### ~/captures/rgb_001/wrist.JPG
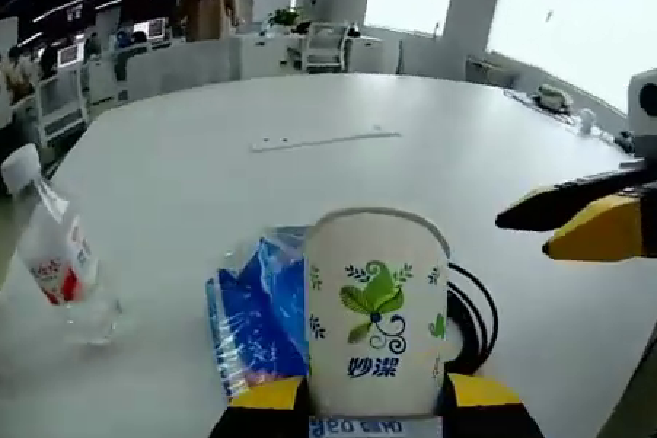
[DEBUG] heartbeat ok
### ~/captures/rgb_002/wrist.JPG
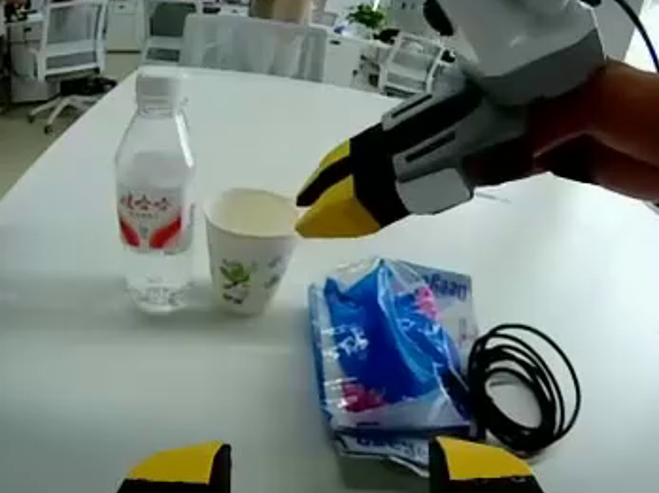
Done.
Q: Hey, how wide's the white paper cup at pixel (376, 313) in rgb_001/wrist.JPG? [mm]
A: The real width of the white paper cup at pixel (376, 313) in rgb_001/wrist.JPG is roughly 50mm.
